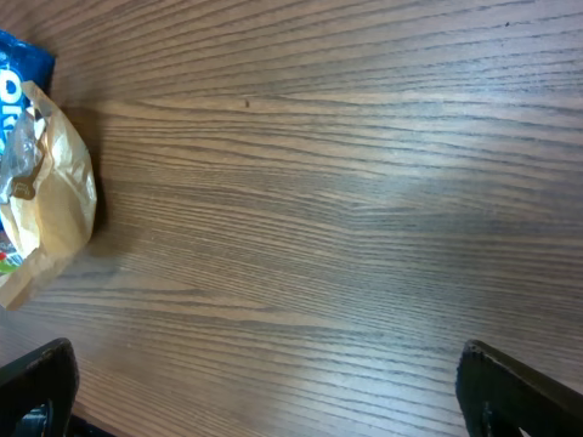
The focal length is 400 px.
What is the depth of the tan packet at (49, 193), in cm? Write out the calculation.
Physical span ≈ 15.8 cm
Endpoints: (32, 297), (63, 113)
Span in pixels = √((63 - 32)² + (297 - 113)²) = 187 px
Depth = focal length · physical span / span in pixels = 400 · 15.8 / 187 = 33.8 cm
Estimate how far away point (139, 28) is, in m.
0.335
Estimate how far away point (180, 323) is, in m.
0.370
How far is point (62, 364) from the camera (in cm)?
9.0
